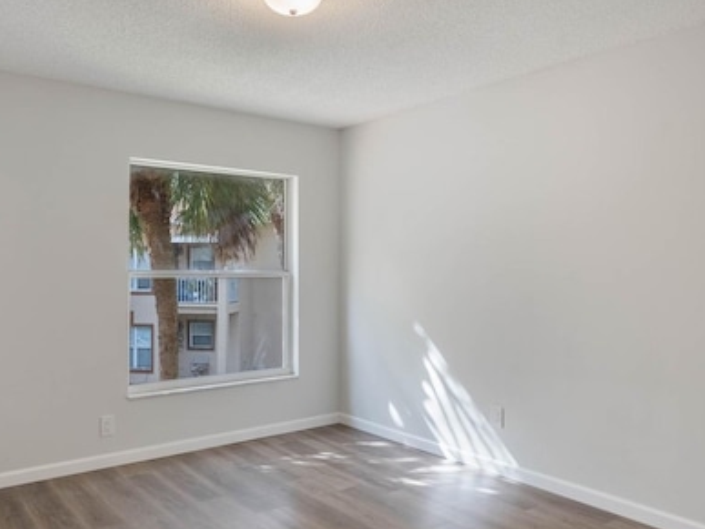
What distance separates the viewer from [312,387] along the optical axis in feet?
16.9

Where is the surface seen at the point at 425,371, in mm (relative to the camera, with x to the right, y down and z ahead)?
(534, 779, 4509)

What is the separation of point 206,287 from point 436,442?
205 centimetres

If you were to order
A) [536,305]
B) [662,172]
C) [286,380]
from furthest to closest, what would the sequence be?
1. [286,380]
2. [536,305]
3. [662,172]

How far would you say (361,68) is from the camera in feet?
12.0

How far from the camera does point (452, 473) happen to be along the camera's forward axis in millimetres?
3989

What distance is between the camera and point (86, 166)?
13.3 feet

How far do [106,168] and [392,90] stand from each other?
198 cm

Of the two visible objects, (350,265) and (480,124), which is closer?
(480,124)

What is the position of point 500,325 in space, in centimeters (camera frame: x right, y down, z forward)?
(95, 39, 396)

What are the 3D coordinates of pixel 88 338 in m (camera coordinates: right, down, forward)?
(-1.72, 0.48, 4.04)

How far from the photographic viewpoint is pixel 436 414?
4.43 meters

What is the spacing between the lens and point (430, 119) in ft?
14.6

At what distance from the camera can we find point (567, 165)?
357 cm

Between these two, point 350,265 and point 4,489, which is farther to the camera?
point 350,265

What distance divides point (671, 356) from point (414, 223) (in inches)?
80.2

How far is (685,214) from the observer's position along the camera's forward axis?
3.04 metres

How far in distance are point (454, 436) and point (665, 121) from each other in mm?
2405

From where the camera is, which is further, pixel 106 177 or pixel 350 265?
pixel 350 265

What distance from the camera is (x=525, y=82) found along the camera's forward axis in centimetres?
380

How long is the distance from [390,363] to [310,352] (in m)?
0.73

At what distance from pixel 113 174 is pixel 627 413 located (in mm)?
3480

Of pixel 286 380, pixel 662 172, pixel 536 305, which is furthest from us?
pixel 286 380
